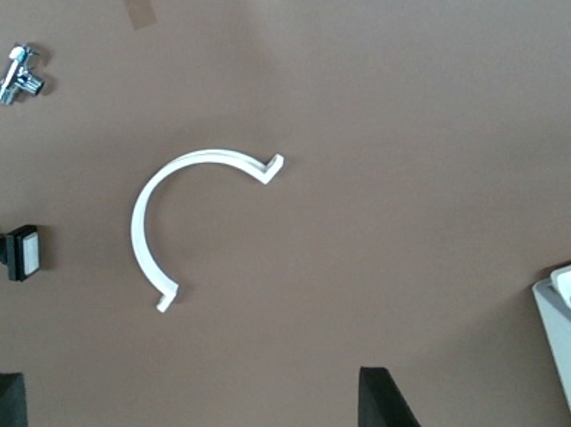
Q: Quick sanity check: is the white C-shaped clip at (241, 161) closer than 26 cm to the end effector tips?
Options: Yes | No
A: No
